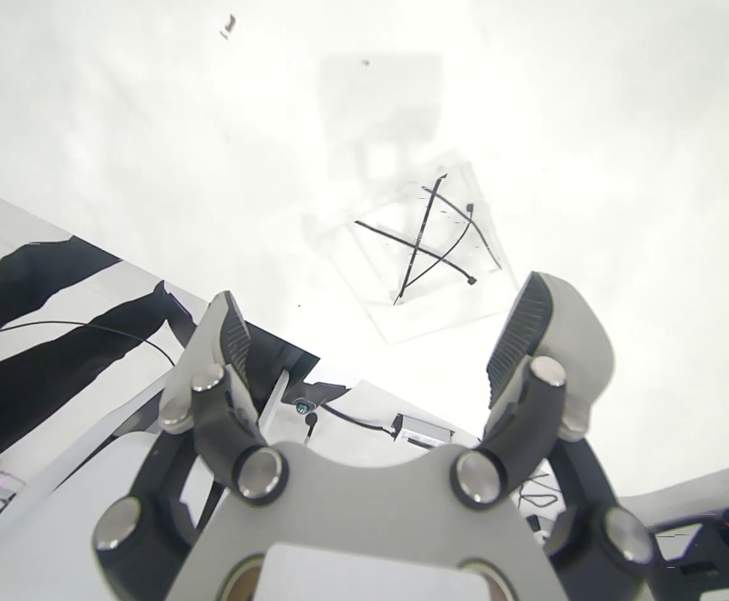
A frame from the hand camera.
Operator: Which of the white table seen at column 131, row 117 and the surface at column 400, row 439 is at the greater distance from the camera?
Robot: The surface at column 400, row 439
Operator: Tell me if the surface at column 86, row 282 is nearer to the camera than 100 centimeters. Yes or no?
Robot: No
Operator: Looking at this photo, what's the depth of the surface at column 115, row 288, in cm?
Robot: 128.1 centimeters
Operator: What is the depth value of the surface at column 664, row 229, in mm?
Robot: 160 millimeters
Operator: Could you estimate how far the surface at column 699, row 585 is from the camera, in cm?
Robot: 137.5 centimeters
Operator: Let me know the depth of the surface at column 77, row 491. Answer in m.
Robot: 0.339 meters
